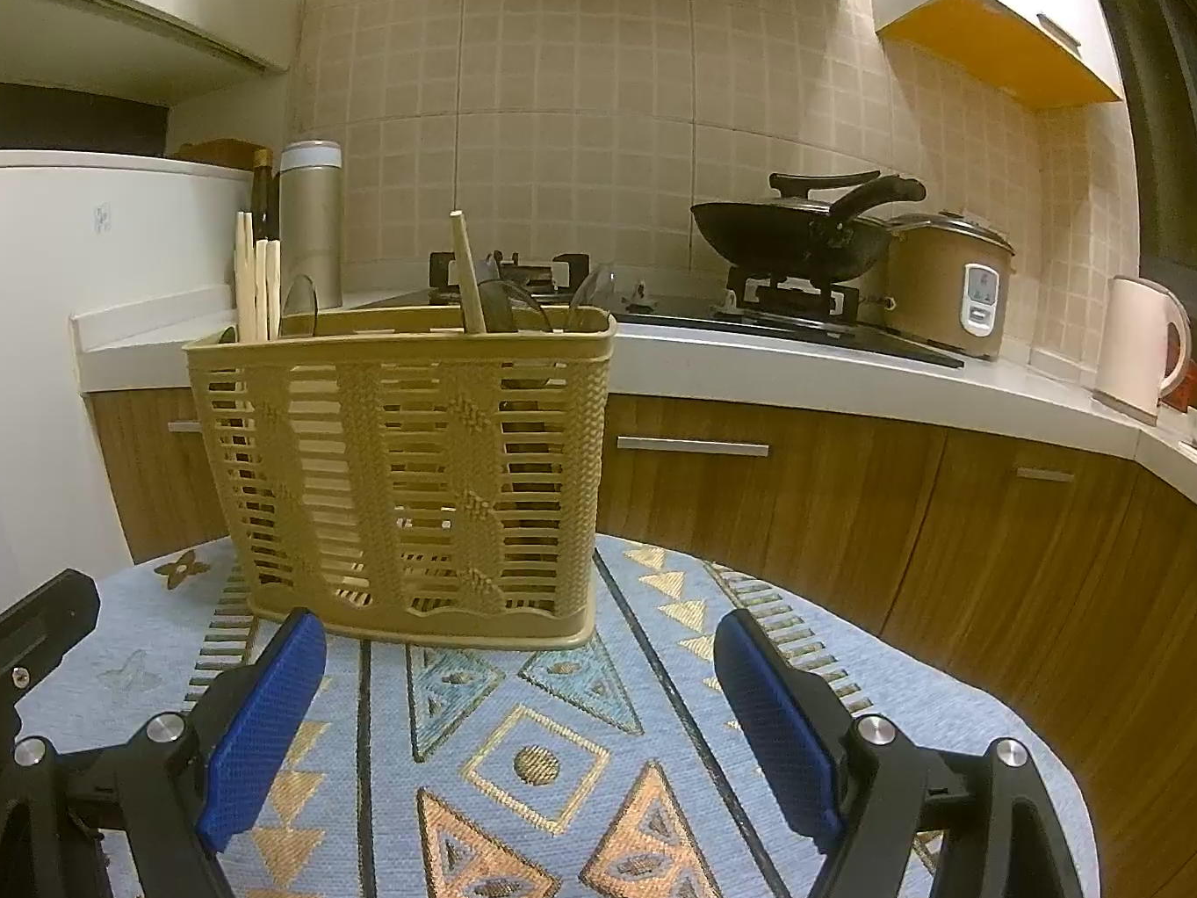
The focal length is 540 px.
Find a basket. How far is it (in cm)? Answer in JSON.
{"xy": [406, 471], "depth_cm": 21.2}
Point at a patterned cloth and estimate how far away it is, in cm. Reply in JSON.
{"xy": [489, 848], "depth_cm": 15.3}
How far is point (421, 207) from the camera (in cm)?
93.9
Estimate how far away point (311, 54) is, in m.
0.804
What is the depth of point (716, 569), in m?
0.302
